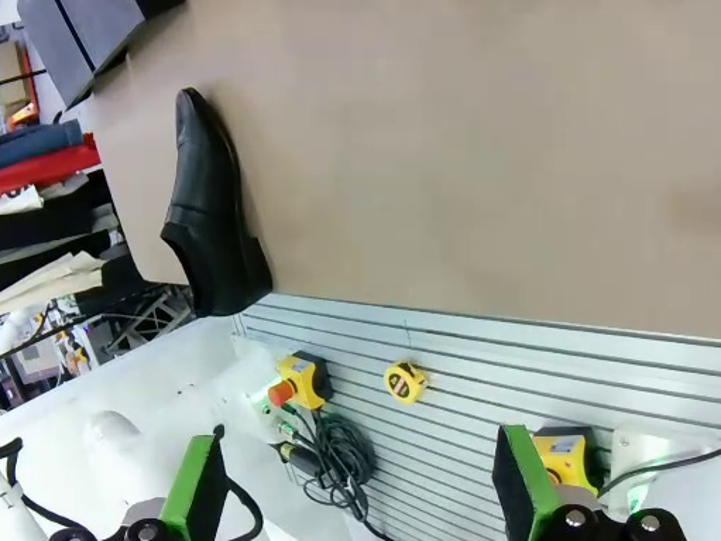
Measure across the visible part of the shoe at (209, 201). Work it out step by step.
Real size ≈ 8.8 cm
Edges: (169, 213), (241, 192)
Apparent size = √((241 - 169)² + (213 - 192)²) = 75 px
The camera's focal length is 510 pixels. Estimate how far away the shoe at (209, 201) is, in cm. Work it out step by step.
Depth = focal length · real size / apparent size = 510 · 8.8 / 75 = 59.8 cm
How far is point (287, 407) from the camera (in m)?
0.952
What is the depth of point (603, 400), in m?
0.500
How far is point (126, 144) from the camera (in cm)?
81.4
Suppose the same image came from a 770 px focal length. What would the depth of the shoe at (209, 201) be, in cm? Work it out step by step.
Depth = focal length · real size / apparent size = 770 · 8.8 / 75 = 90.3 cm
